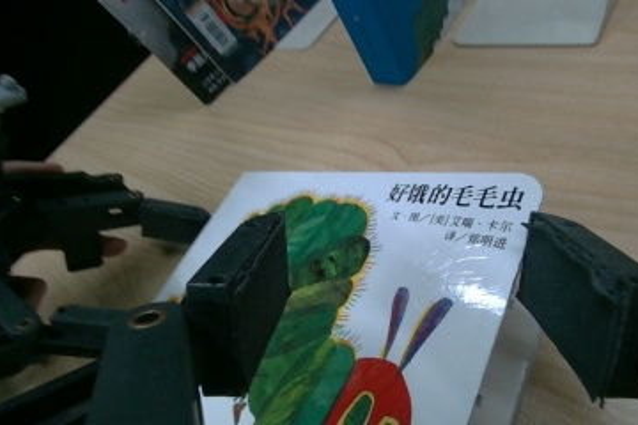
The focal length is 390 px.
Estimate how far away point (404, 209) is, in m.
0.144
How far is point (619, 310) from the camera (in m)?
0.063
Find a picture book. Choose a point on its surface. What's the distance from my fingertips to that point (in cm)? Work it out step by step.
Where the fingertips would meet: pixel (401, 241), depth ≈ 11.2 cm
Picture book: pixel (155, 22), depth ≈ 29.6 cm
Ahead = object depth - fingertip depth = 29.6 - 11.2 = 18.4 cm
Right of the fingertips ≈ -17.6 cm
Down from the fingertips ≈ -15.7 cm
Total distance = sqrt(ahead^2 + right^2 + down^2) = sqrt(18.4^2 + (-17.6)^2 + (-15.7)^2) = 29.9 cm
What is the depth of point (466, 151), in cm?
19.3
